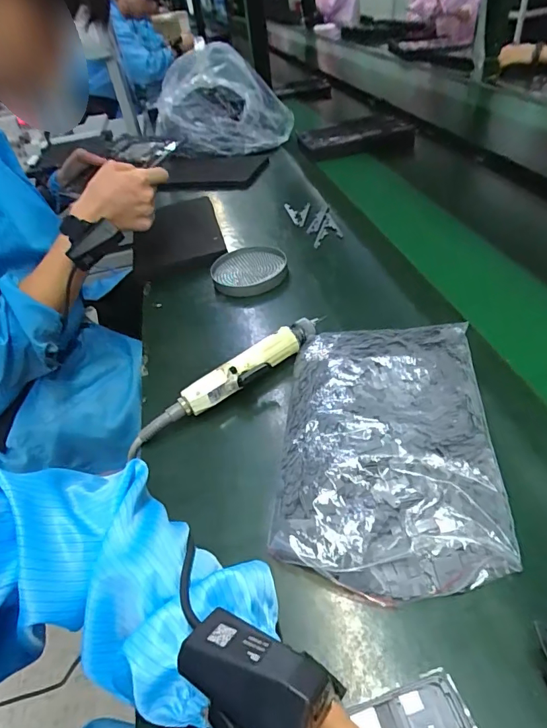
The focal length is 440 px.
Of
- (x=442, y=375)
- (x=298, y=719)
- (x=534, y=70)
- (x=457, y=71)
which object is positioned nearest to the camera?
(x=298, y=719)

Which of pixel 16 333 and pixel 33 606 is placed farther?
pixel 16 333

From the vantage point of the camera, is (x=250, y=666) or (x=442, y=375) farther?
(x=442, y=375)

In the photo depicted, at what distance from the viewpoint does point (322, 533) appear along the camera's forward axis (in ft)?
1.088

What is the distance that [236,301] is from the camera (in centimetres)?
63.2

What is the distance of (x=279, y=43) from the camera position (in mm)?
2294

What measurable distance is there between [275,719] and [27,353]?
51.8cm

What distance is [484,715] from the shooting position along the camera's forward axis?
10.47 inches

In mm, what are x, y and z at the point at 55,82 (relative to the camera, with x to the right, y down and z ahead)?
(-318, -411, 638)

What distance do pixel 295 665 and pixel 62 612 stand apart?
148mm

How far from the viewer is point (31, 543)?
258mm

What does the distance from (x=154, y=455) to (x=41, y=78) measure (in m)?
0.575

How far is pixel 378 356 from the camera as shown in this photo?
0.456 metres

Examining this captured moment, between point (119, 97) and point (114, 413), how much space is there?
4.246 ft

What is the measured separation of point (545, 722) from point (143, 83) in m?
2.296

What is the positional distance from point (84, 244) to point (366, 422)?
16.02 inches

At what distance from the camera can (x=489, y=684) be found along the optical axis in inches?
10.83

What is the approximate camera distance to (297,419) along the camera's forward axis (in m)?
0.425

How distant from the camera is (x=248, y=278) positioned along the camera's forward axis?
668mm

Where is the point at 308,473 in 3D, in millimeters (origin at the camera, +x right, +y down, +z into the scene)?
(30, 94, 373)

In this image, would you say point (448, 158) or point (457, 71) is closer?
point (448, 158)

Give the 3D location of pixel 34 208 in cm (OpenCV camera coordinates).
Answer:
(-34.2, -22.4, 62.6)

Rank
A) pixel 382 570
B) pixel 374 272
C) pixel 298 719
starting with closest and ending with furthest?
1. pixel 298 719
2. pixel 382 570
3. pixel 374 272
